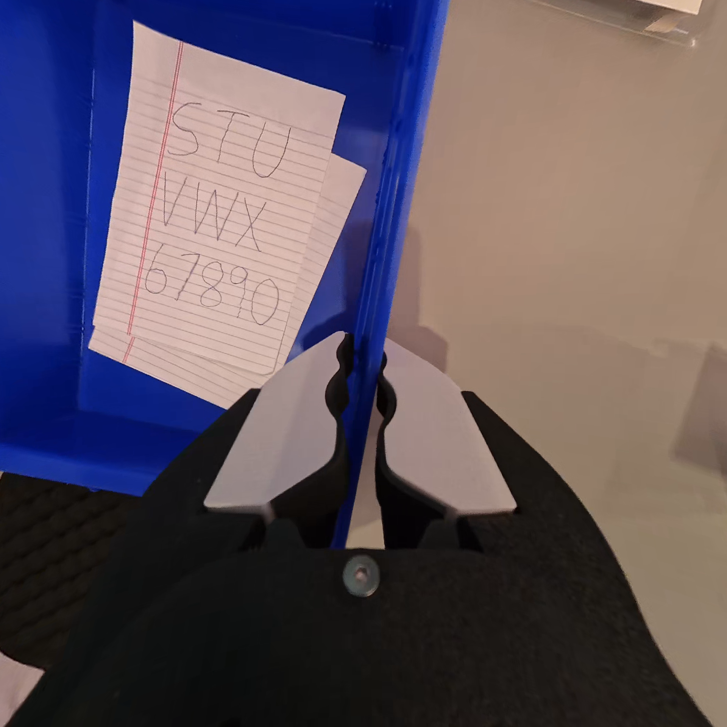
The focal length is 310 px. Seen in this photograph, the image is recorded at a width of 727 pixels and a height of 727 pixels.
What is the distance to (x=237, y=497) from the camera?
0.208ft

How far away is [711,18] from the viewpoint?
17.6 cm

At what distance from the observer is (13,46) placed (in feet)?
0.493

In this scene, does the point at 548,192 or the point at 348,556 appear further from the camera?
the point at 548,192

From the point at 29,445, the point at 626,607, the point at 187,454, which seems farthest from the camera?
the point at 29,445

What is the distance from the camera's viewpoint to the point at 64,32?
6.59 inches

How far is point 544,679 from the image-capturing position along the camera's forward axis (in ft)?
0.129

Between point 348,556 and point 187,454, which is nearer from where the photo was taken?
point 348,556

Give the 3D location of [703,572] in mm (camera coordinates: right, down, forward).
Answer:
(276, 170, 247)

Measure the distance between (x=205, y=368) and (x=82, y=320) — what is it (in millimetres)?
87

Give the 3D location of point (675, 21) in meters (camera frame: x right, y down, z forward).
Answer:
(0.181, -0.198, 0.177)

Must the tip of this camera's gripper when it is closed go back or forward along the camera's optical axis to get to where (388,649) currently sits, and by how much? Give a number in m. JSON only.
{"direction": "back", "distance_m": 0.101}

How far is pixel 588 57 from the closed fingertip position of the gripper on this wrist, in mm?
219

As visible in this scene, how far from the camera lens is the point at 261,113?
186 mm

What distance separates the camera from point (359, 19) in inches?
6.55

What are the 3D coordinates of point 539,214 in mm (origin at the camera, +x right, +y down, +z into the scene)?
(112, -94, 193)

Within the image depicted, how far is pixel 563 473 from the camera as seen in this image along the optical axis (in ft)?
0.710

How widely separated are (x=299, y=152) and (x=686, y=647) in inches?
19.45

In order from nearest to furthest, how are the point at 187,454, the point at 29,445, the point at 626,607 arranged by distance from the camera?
1. the point at 626,607
2. the point at 187,454
3. the point at 29,445

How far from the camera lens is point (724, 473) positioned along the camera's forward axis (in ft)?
0.768

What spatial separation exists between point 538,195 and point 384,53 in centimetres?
12.4

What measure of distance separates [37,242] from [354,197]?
186 millimetres

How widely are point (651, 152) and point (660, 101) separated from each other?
0.091 ft

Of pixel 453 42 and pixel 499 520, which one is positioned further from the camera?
pixel 453 42

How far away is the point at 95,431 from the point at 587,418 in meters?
0.328

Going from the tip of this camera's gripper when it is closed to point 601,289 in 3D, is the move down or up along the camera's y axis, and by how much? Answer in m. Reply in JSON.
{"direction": "up", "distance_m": 0.038}

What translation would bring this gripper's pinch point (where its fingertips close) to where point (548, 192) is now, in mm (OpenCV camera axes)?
(117, -97, 48)
